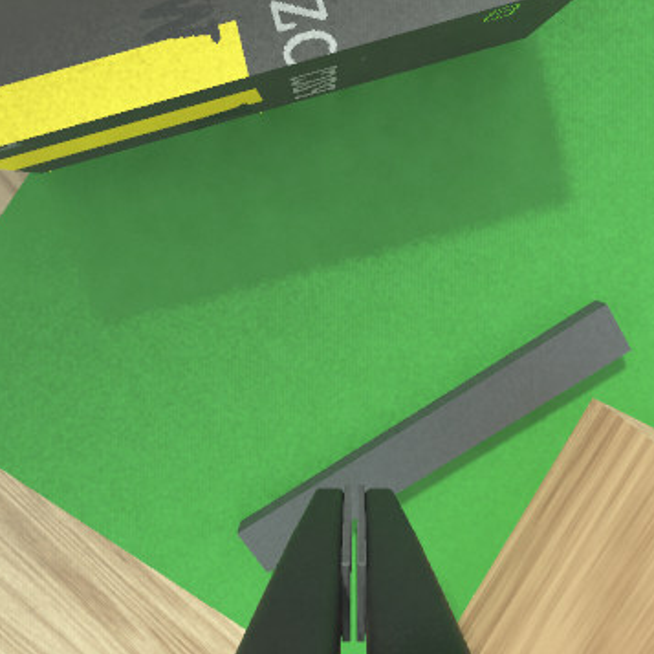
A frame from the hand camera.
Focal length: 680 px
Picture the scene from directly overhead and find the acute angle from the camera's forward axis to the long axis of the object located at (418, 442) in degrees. 59
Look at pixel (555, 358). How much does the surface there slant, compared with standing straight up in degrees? 90
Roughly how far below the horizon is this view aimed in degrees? 80
